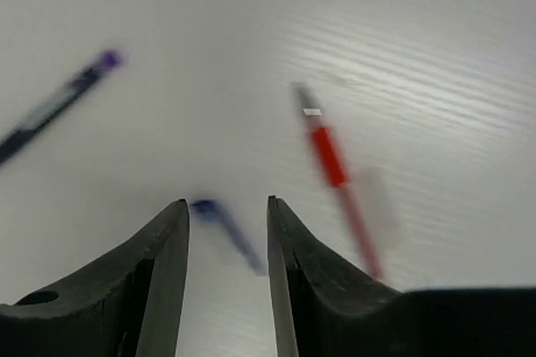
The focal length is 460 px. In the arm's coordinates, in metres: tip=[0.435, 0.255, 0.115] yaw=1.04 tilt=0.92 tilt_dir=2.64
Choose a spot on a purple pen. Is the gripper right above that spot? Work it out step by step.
Purple pen: pixel (81, 83)
Going straight down, the gripper lands at: (240, 195)
Error right in the image ≈ -0.077 m
Error up in the image ≈ 0.057 m
Image right, in the arm's axes = (cos(yaw), sin(yaw)) = (cos(1.04), sin(1.04)) = (0.506, 0.862)
Image up, in the arm's axes = (-sin(yaw), cos(yaw)) = (-0.862, 0.506)
Move = error right * image right + error up * image up = -0.077 * (0.506, 0.862) + 0.057 * (-0.862, 0.506) = (-0.088, -0.038) m
Target = tip + move = (0.435, 0.255) + (-0.088, -0.038) = (0.347, 0.217) m
Length of the move = sqrt((-0.088)^2 + (-0.038)^2) = 0.096 m
Lined up (within 0.02 m)? 0.096 >= 0.02, so no
